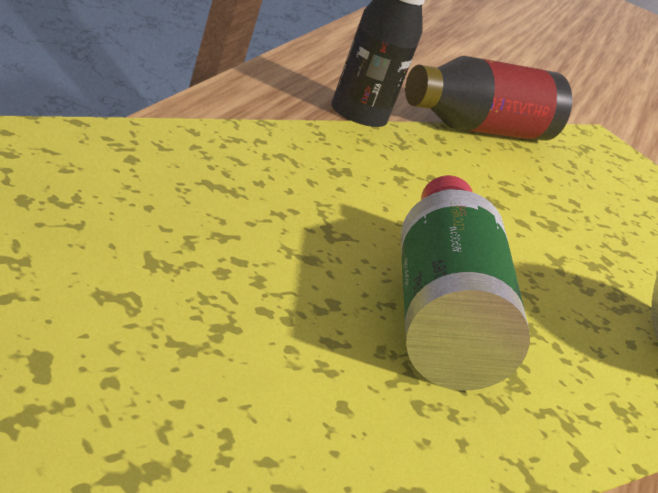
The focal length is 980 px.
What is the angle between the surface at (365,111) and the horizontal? 90°
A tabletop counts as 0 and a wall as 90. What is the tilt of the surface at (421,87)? 90°
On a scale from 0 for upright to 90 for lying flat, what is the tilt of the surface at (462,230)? 72°
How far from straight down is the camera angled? 61°
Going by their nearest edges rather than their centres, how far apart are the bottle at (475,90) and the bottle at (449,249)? 16 cm
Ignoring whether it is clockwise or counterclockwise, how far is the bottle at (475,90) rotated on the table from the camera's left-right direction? 22°
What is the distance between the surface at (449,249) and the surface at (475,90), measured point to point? 27 cm
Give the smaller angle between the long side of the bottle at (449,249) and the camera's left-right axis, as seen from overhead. 88°
